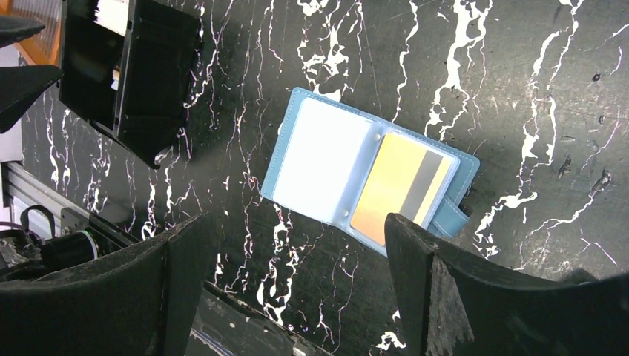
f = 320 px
### Which is closer: point [209, 154], point [205, 264]?
point [205, 264]

### Say the depth of point [422, 236]. (Unit: cm) Number only.
10.8

### What's the depth to point [276, 208] (cm)? Number only.
32.8

### What's the distance to point [271, 150] from the camera position (cm)? Number only.
32.0

### Point [452, 155] — depth (cm)? Number only.
22.5

